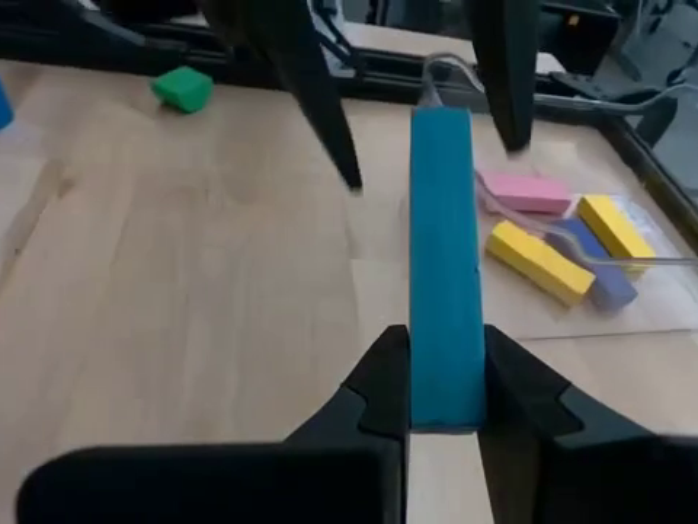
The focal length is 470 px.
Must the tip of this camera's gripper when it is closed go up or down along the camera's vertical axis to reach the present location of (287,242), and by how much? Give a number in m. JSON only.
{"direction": "up", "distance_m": 0.032}

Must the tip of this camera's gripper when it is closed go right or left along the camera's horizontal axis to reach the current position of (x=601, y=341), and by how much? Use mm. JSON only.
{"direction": "right", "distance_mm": 145}

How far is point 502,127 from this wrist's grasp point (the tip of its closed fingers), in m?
0.070

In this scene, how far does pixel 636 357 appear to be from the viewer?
28.9cm

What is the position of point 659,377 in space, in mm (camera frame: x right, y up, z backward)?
(198, -74, -281)

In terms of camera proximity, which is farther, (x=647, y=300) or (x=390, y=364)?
(x=647, y=300)

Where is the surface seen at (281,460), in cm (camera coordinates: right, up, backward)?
(-0.5, -1.5, -3.6)

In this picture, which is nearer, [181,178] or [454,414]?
[454,414]

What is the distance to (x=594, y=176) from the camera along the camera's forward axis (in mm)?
431

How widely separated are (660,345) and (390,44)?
427 millimetres

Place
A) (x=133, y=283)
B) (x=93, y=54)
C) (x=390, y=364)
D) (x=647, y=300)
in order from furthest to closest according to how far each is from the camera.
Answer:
(x=93, y=54) → (x=647, y=300) → (x=133, y=283) → (x=390, y=364)

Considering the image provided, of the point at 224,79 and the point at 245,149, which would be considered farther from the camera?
the point at 224,79

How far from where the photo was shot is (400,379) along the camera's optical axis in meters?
0.077

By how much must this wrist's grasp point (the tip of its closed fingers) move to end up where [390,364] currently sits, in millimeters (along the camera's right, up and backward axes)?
(-14, 1, 24)

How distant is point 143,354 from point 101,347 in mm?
20

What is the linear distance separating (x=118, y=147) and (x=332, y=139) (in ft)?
0.913

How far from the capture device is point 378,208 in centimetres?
35.1

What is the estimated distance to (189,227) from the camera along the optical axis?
31.1cm

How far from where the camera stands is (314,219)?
13.13 inches

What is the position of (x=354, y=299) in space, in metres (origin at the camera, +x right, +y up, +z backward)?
(0.004, -0.023, -0.290)

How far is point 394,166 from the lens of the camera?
39.0 centimetres

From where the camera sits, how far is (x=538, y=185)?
1.253 ft

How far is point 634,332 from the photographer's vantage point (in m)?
0.304

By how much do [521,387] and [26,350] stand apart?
0.250m

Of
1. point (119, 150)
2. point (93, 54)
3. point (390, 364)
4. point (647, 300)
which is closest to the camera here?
point (390, 364)

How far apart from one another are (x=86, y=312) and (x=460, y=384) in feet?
0.770

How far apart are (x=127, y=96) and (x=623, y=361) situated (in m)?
0.420
